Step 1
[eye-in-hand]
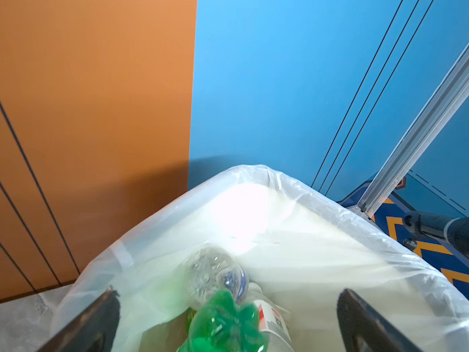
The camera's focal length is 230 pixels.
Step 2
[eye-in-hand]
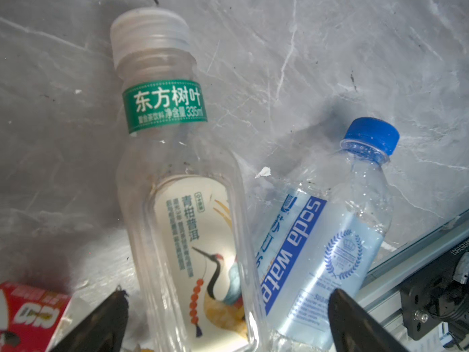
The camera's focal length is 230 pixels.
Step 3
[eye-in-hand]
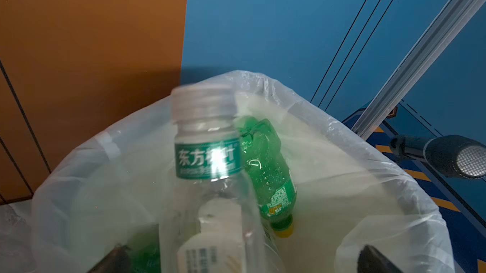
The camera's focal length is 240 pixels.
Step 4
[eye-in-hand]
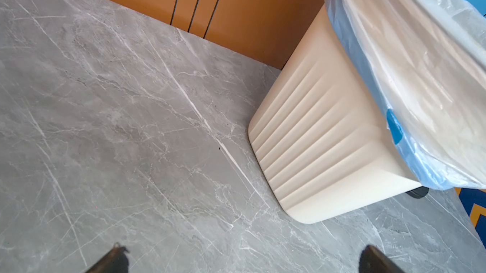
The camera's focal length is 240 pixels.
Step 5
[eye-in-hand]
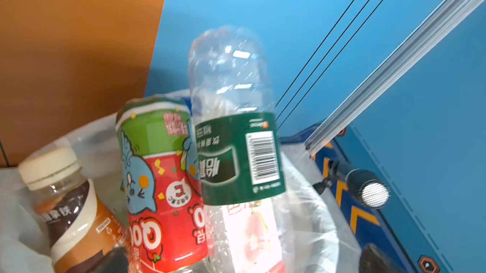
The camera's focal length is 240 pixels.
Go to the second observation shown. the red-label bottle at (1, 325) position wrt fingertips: Left 0.09 m, down 0.01 m, back 0.00 m.
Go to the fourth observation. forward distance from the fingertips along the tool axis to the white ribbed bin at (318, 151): 0.19 m.
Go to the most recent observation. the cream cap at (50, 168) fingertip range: 0.16 m.
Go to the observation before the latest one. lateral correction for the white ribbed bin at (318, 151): Right.
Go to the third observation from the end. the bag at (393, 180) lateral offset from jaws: Right 0.14 m.
